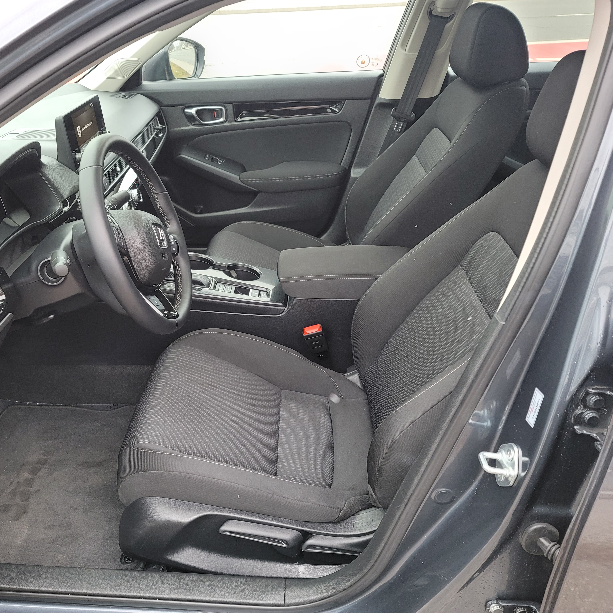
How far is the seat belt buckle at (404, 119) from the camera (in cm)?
189.1
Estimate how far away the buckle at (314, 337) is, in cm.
141.4
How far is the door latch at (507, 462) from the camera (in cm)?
71.3
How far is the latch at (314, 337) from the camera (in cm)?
141.4
